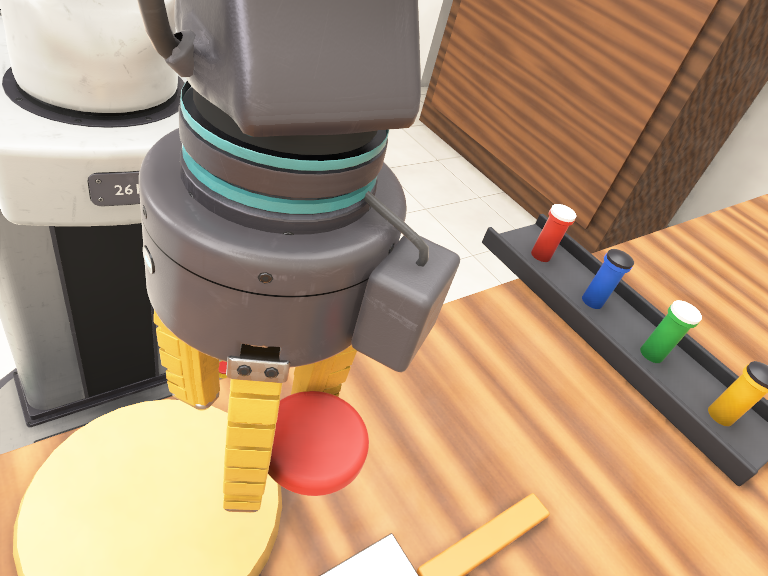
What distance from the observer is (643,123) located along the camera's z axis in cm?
187.9

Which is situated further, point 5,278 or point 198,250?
point 5,278

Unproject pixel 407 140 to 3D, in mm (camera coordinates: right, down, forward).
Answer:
(110, -690, 2635)

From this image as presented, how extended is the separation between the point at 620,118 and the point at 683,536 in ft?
5.969

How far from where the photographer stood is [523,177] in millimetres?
2347

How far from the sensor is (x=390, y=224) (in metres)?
0.181

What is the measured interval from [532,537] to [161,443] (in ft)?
0.815

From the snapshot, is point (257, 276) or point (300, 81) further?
point (257, 276)

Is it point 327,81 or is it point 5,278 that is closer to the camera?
point 327,81

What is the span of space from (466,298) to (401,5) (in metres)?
0.411

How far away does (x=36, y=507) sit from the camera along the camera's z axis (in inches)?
12.09

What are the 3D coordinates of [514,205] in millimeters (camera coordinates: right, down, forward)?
(560, -354, 2416)

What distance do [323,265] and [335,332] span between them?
0.033m

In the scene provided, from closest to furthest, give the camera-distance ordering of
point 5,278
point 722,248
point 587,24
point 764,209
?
point 722,248 < point 5,278 < point 764,209 < point 587,24

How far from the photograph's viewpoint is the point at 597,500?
0.407m

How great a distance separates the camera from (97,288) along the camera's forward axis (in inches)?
34.60

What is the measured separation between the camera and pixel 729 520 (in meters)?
0.420

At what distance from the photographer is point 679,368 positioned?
523mm

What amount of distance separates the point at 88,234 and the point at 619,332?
28.08 inches

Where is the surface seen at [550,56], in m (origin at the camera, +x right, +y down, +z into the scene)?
(0.622, -0.865, 2.104)

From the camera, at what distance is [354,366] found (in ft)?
1.469

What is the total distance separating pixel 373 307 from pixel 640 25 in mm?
2016

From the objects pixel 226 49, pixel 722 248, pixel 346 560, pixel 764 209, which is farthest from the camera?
pixel 764 209
